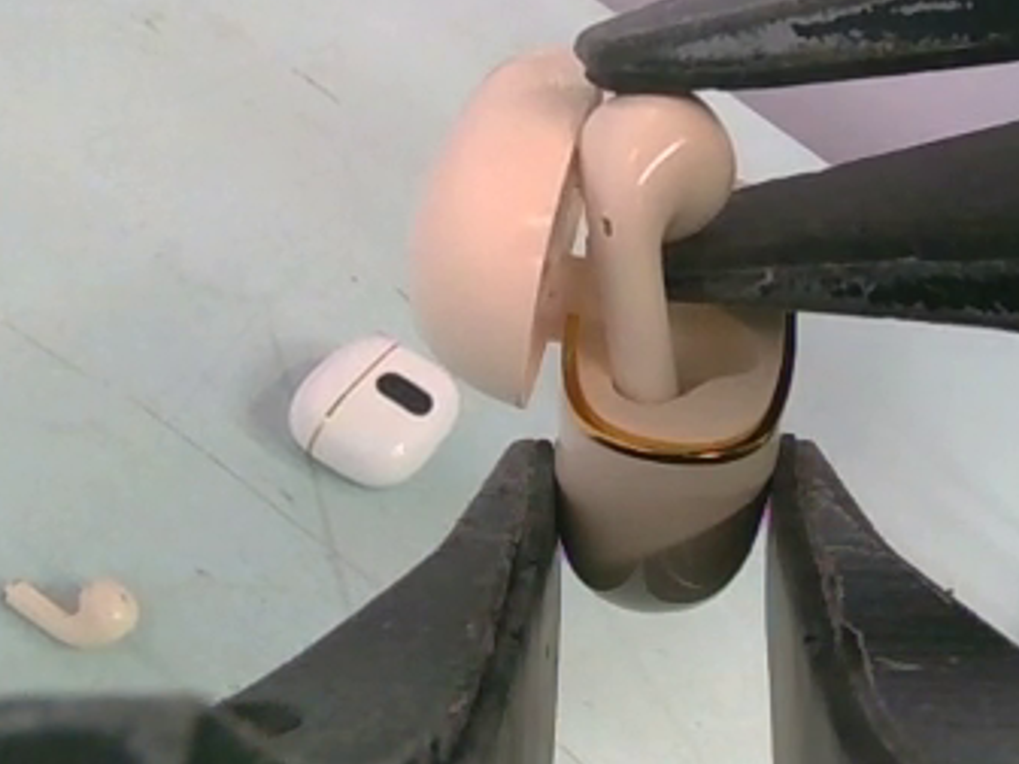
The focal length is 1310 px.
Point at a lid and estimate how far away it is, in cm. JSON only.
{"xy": [495, 231], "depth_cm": 11.6}
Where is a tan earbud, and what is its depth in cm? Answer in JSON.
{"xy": [86, 626], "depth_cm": 31.9}
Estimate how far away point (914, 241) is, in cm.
11.4
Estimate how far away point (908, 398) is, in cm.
58.7
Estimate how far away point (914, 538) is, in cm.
50.9
